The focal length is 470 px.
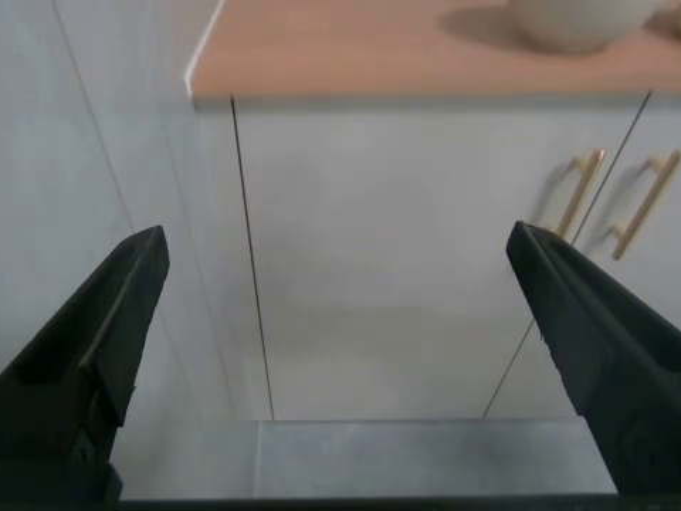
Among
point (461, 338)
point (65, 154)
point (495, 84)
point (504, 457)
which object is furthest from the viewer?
point (504, 457)

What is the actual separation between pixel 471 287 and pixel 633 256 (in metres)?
0.170

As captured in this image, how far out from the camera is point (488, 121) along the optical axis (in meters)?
0.394

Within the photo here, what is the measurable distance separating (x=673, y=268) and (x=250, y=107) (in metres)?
0.483

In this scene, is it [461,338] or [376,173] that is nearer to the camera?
[376,173]

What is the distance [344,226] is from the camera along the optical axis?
1.509 ft

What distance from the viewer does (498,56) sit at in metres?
0.382

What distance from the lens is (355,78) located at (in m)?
0.363

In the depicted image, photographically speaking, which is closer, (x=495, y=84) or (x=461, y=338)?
(x=495, y=84)

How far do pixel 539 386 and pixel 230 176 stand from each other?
1.794 feet

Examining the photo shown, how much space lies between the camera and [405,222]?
0.459m

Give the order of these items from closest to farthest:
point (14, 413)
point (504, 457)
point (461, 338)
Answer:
point (14, 413), point (461, 338), point (504, 457)

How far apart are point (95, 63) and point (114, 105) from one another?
0.027 metres

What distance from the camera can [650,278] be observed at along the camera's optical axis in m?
0.539

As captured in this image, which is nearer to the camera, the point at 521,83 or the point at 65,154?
the point at 65,154

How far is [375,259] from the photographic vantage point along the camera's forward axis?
0.490 metres

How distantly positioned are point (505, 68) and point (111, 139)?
0.296m

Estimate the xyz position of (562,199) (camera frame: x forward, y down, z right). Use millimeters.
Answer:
(454, -53, 210)

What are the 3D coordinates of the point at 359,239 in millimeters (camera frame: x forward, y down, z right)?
(471, -16, 18)

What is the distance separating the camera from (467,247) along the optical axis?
486mm

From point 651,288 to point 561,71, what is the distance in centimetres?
31.6

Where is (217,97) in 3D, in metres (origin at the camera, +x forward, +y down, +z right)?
(0.375, -0.130, -0.101)

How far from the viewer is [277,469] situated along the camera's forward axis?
0.815 m
